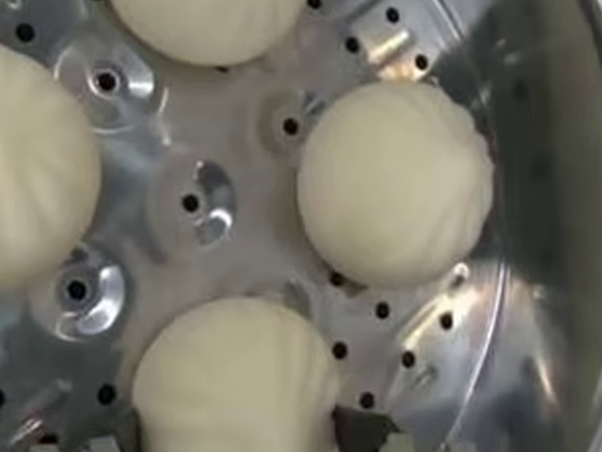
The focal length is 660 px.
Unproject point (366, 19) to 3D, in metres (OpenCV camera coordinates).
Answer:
(0.025, -0.083, 0.279)

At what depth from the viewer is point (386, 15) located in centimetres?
28.3

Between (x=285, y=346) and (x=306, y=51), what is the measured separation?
11.6 cm

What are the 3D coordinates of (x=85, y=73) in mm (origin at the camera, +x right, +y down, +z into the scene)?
(-76, -54, 229)

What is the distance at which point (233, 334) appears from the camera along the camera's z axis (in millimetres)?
234

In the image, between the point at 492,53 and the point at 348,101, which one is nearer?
the point at 348,101

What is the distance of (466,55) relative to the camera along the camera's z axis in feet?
0.940

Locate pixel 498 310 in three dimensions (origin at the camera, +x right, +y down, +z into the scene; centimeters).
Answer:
(8.0, 3.5, 28.4)

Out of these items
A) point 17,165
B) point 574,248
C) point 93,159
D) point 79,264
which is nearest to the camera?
point 17,165

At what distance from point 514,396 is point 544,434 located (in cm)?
2.3

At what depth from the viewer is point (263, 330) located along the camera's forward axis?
9.33 inches

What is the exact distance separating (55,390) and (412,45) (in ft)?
0.640

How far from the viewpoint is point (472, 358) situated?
27.9 cm

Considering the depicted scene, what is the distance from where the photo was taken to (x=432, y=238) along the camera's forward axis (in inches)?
8.98

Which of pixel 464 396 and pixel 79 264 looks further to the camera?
pixel 464 396

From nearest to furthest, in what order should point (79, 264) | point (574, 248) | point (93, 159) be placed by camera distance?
point (93, 159) < point (79, 264) < point (574, 248)

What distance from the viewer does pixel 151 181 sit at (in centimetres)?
23.5

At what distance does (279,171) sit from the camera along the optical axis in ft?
0.841

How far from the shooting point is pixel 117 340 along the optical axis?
0.730ft

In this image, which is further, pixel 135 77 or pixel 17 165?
pixel 135 77

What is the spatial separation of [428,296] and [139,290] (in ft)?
0.385

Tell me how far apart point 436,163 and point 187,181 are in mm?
87
